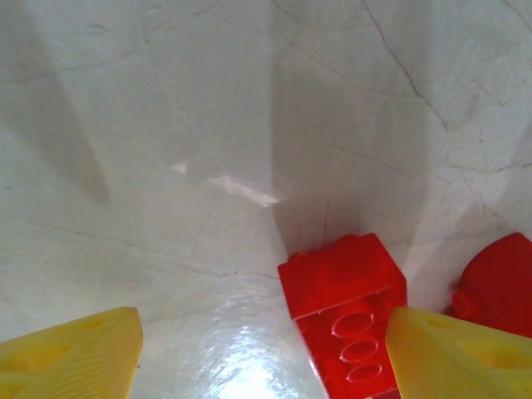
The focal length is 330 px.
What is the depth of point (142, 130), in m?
0.07
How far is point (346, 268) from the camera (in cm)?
9.0
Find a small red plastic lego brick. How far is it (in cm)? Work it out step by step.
Position in the image: (344, 287)
Edge pixels: (302, 337), (406, 299)
Span in the image = sqrt((406 - 302)^2 + (337 - 299)^2) = 111 px
Real span ≈ 3.0 cm
Distance = focal length * real span / span in the image = 330 * 3.0 / 111 = 8.9 cm
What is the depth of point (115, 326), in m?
0.08
